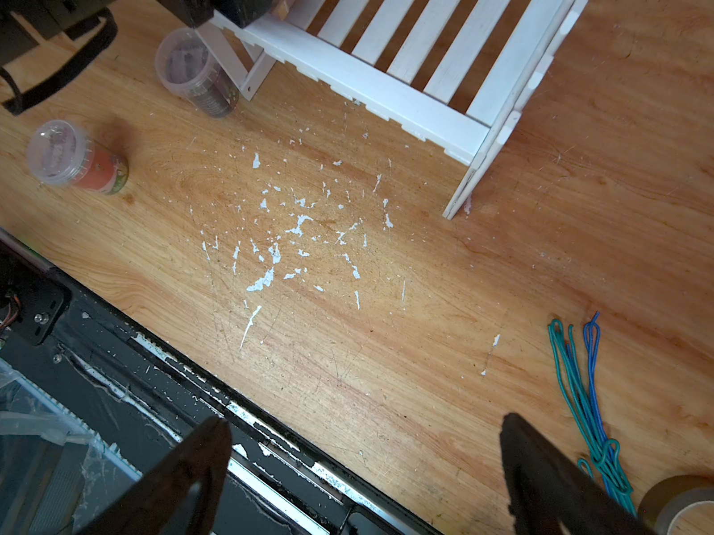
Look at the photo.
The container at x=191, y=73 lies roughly 39 cm from the fingertips.
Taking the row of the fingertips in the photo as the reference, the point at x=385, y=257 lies above it.
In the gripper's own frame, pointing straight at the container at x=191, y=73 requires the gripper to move up.
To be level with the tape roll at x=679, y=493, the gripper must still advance 9 cm.
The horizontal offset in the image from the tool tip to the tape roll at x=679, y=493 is 27 cm right.
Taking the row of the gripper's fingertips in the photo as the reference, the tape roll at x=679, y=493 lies below it.
